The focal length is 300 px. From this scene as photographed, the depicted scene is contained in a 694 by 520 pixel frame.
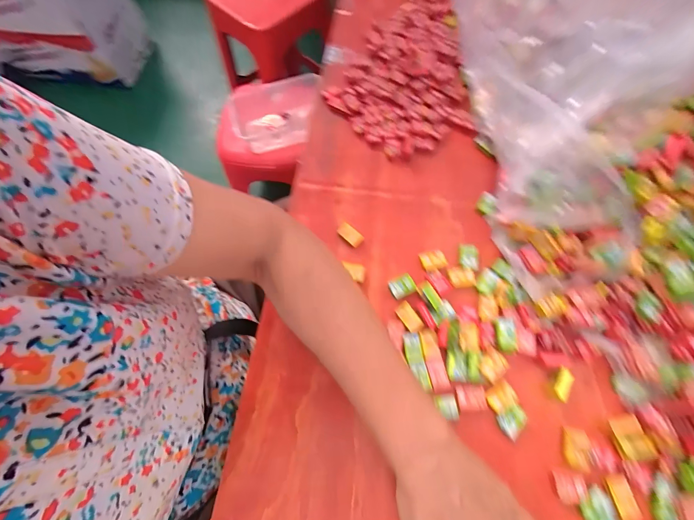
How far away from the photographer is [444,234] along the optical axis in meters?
0.34

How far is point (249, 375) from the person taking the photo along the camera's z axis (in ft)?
0.97

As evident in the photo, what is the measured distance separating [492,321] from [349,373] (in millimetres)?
159

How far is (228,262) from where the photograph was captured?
22.5 centimetres

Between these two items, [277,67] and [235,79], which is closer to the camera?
[277,67]

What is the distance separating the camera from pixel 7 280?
135 mm

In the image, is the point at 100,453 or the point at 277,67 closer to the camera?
the point at 100,453

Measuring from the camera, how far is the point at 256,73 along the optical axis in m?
1.07

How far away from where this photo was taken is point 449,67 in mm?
407

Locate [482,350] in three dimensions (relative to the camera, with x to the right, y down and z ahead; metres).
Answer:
(0.131, 0.088, 0.287)

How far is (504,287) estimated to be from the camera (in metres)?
0.31

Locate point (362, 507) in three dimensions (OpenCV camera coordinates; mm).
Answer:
(14, 216, 259)

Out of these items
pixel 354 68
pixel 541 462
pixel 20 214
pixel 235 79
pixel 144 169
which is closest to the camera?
pixel 20 214

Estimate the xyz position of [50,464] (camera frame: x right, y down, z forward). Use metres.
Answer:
(-0.161, 0.111, 0.162)

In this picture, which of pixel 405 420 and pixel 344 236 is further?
pixel 344 236

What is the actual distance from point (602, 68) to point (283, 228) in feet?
1.12

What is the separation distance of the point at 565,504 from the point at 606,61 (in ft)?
1.31

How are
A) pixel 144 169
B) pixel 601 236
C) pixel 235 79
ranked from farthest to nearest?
pixel 235 79
pixel 601 236
pixel 144 169

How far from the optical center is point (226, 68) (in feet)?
3.70

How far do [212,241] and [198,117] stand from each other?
4.153 ft

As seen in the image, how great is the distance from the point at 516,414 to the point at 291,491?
21.3 centimetres

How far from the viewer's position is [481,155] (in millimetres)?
367

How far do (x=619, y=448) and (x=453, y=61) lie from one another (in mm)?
469
